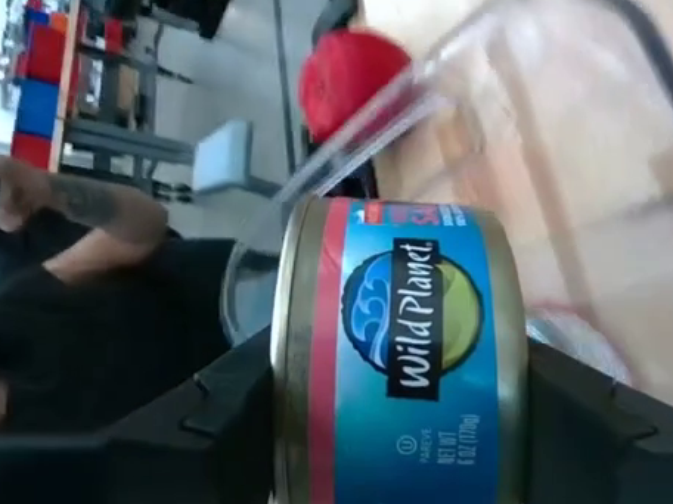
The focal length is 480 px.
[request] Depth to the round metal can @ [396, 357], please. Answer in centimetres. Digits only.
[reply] 7.7
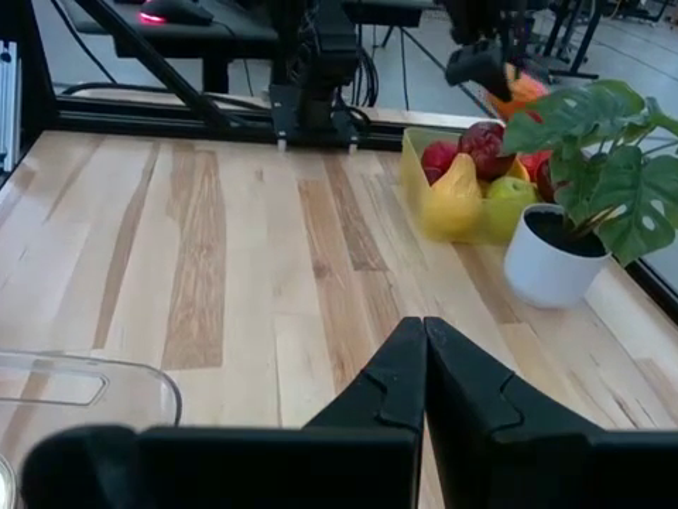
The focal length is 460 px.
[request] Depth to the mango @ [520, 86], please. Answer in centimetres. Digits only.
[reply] 47.5
